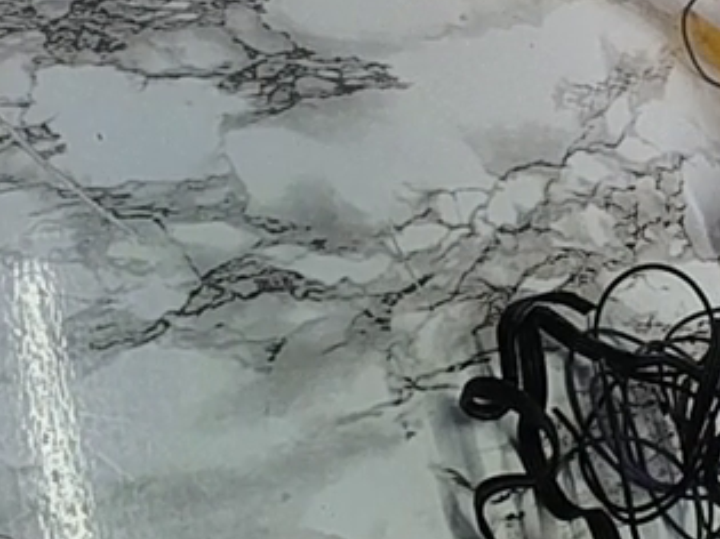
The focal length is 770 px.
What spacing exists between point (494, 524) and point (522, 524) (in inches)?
0.40

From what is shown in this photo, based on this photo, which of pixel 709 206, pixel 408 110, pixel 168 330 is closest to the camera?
pixel 168 330

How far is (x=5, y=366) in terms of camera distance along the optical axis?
0.167 metres

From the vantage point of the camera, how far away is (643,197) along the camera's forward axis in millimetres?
304

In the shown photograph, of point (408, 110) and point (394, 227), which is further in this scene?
point (408, 110)

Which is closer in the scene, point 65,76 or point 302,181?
point 65,76

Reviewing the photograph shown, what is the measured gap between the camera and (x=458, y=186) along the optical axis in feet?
0.841

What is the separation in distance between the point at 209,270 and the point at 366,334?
0.157 feet

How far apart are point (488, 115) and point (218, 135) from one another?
0.351 ft

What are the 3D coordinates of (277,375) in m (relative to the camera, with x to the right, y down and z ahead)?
(-0.021, 0.027, 0.198)

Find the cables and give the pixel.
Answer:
[648,444]

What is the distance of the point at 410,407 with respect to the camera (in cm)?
21.2

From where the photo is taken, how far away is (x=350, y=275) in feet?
0.728

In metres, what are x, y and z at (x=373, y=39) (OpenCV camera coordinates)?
(0.005, -0.082, 0.268)

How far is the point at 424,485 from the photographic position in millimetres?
204

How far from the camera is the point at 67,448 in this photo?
16.6cm

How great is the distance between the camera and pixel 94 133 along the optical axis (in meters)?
0.203
